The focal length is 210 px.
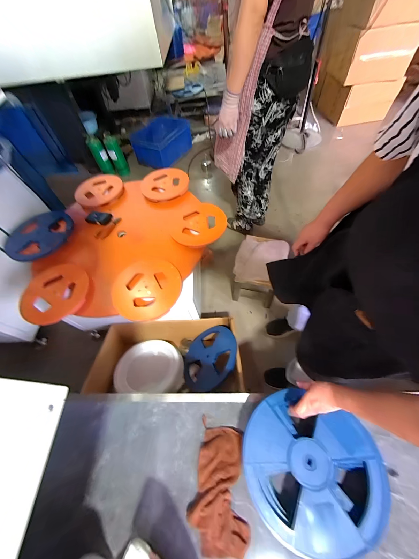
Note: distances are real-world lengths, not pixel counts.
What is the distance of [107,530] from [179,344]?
2.237ft

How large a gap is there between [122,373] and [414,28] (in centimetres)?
299.1

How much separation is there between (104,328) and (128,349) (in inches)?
6.94

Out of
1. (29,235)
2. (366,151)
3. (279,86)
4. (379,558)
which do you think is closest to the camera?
(379,558)

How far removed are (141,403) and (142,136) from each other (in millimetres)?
1246

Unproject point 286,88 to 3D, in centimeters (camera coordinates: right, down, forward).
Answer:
(30.4, -75.7, 83.0)

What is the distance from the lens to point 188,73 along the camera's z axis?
962mm

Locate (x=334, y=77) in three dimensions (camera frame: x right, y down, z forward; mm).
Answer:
(1124, -1819, 1886)

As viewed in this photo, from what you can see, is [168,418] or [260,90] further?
[260,90]

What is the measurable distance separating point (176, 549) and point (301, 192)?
211.1cm

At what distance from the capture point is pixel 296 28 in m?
0.73

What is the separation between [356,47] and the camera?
1585mm

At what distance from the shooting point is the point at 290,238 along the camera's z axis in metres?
1.51

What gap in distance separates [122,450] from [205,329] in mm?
589

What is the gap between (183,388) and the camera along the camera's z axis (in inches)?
37.81

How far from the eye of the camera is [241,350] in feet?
3.65

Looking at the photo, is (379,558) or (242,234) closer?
(379,558)

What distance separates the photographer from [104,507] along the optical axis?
1.851 ft

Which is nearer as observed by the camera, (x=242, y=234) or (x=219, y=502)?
(x=219, y=502)

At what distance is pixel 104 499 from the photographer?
572 millimetres

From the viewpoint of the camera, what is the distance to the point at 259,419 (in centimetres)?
57.7

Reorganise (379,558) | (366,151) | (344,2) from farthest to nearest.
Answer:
(366,151) → (344,2) → (379,558)

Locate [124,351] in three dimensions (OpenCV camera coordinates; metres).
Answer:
(-0.450, 0.382, 1.103)
